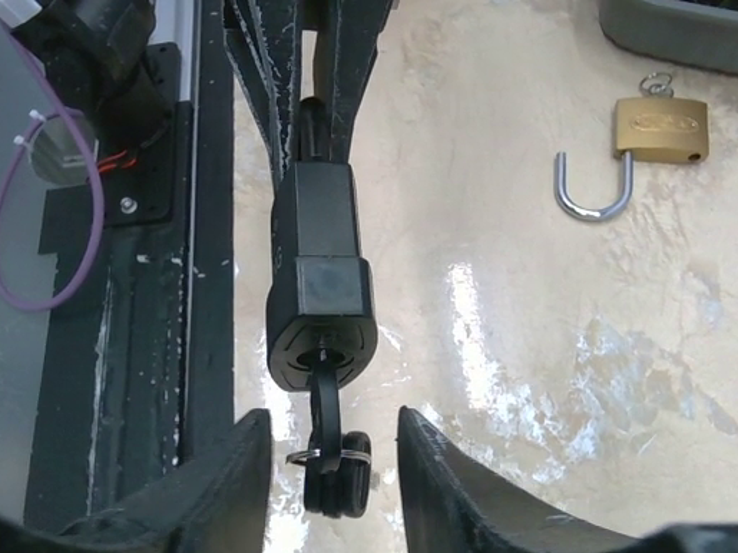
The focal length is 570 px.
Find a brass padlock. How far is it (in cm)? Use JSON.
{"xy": [661, 128], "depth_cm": 43.0}
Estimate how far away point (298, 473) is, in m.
0.387
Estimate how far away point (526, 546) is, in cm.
6.1
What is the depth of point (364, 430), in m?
0.393
